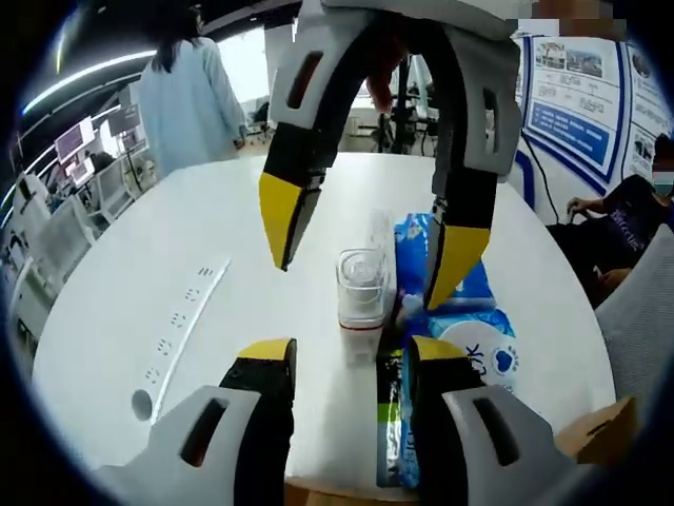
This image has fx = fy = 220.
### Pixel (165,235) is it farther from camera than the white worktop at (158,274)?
Yes.

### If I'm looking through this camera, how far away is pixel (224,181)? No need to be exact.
The depth is 51 centimeters.

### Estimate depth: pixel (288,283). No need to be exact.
Roughly 26 centimeters from the viewpoint.

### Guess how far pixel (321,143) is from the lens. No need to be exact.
Looks like 8 centimeters.

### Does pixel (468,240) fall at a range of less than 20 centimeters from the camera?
Yes.

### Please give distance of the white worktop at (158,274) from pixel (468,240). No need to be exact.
They're about 40 centimeters apart.

